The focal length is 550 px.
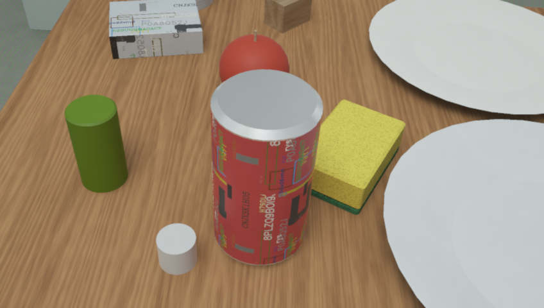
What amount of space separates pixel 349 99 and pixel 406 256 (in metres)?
0.202

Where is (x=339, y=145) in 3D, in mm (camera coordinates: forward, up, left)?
(429, 6, -52)

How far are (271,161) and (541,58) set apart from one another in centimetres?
41.8

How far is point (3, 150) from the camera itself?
0.451 metres

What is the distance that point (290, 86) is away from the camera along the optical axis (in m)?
0.329

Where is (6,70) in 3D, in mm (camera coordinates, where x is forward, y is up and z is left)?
(1875, 285, 904)

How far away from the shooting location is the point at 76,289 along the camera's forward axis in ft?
1.178

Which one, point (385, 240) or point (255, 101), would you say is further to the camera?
point (385, 240)

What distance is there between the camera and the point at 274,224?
0.348m

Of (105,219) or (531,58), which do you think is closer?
(105,219)

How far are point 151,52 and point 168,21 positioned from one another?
37mm

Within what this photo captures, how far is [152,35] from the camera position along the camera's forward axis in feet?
1.789

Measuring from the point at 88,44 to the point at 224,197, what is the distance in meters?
0.313

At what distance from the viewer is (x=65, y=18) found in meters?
0.608

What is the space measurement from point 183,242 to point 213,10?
356mm

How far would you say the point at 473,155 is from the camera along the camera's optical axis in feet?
1.500

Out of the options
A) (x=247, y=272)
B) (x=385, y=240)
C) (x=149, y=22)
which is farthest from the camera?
(x=149, y=22)

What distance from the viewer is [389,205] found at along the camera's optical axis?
395 millimetres

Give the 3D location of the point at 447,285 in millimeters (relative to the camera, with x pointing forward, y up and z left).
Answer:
(363, -87, -116)

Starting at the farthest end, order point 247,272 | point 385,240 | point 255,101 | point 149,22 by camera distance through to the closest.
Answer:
1. point 149,22
2. point 385,240
3. point 247,272
4. point 255,101

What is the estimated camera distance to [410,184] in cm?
42.1

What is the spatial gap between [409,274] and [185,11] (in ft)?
1.203
